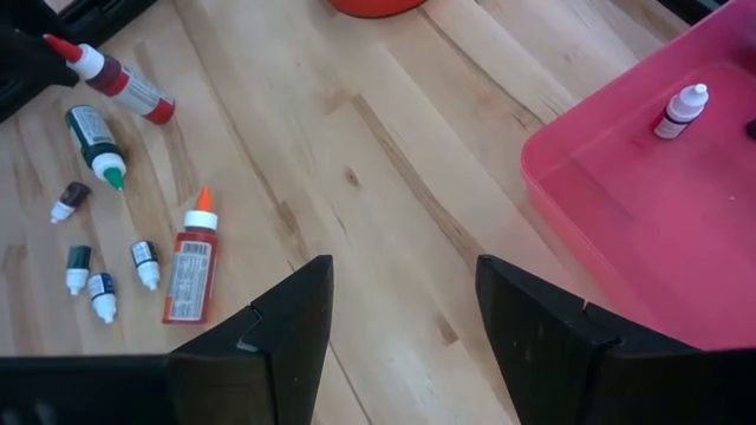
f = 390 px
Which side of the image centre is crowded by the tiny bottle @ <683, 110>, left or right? Right.
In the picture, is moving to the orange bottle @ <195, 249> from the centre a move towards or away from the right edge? Away from.
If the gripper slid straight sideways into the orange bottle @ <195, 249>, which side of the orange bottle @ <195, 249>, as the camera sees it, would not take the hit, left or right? Left.
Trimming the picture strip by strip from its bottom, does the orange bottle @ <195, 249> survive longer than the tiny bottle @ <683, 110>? No.
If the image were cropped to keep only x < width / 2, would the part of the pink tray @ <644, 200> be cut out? Yes.
